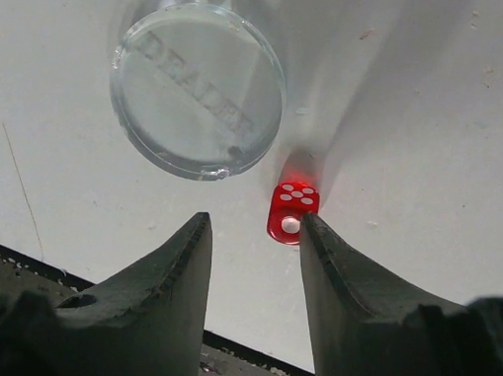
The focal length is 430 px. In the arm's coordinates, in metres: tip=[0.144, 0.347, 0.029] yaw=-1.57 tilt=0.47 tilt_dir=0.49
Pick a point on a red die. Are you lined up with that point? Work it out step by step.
Red die: pixel (294, 200)
Going straight down, the gripper lands at: (268, 191)
Gap right in the picture ≈ 0.012 m
Gap up in the picture ≈ 0.004 m
Picture right, in the arm's axes = (cos(yaw), sin(yaw)) = (cos(-1.57), sin(-1.57)) = (0.001, -1.000)
Picture up, in the arm's axes = (-sin(yaw), cos(yaw)) = (1.000, 0.001)
Move = gap right × picture right + gap up × picture up = 0.012 × (0.001, -1.000) + 0.004 × (1.000, 0.001) = (0.004, -0.012) m
Target = tip + move = (0.144, 0.347) + (0.004, -0.012) = (0.148, 0.335) m
Length of the move = √(0.004² + (-0.012)²) = 0.013 m
Lined up (within 0.02 m)? 0.013 < 0.02, so yes
